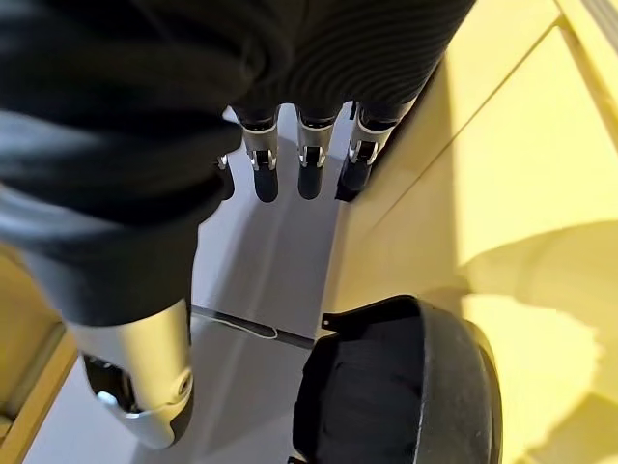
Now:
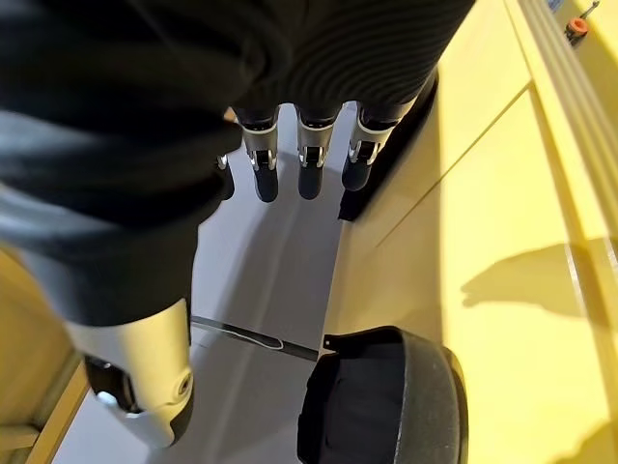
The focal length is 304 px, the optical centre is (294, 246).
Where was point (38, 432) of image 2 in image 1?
[11, 421]
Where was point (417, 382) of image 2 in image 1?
[440, 357]
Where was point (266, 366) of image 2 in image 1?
[259, 356]
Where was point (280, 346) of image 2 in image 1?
[274, 335]
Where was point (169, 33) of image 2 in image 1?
on the gripper
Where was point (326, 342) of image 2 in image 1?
[325, 322]
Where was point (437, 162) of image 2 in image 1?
[446, 125]
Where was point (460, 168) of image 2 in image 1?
[476, 124]
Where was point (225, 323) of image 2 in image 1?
[218, 311]
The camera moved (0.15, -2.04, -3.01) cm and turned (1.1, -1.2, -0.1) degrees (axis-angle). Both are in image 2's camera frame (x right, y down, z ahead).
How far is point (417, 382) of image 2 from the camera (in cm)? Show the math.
Same point in image 1: (440, 357)
Lens distortion: small
With the camera's turn undone = (440, 357) rotated by (-1.1, 1.2, 0.1) degrees = (449, 365)
Shift in x = 449 - 417 = 32 px
Pixels from centre = 449 - 294 = 155 px
Depth = (focal length * move right - pixels from centre * move ahead) / shift = (304 * 0.15 - 155 * (-3.01)) / 32 = (45.6 - (-466.55)) / 32 = 512.15 / 32 = 16.0 cm
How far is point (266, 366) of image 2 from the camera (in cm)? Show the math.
Same point in image 1: (259, 356)
Lens distortion: small
With the camera's turn undone = (259, 356) rotated by (-1.1, 1.2, 0.1) degrees = (265, 362)
Shift in y = 362 - 366 = -4 px, too small to triangulate
Estimated depth ~ 65.8 cm
